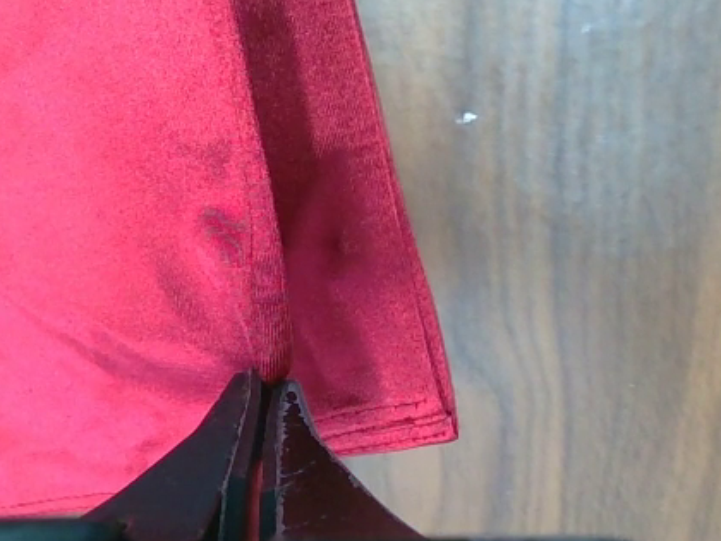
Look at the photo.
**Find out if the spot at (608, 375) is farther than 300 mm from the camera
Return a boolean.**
False

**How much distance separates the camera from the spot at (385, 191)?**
14.6 cm.

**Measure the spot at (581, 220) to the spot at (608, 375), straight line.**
Approximately 4.5 cm.

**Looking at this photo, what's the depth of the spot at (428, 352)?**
17.4 cm or so.

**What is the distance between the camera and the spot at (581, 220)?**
Somewhere near 16.6 cm.

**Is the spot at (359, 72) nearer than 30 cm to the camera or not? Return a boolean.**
True

